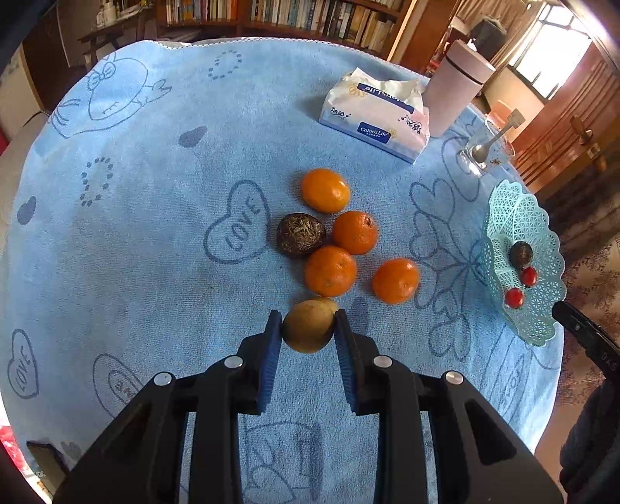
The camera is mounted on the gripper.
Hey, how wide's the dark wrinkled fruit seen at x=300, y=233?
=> 40 millimeters
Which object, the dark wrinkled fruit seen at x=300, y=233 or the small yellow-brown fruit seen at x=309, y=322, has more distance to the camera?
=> the dark wrinkled fruit
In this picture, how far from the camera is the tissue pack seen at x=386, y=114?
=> 220 millimeters
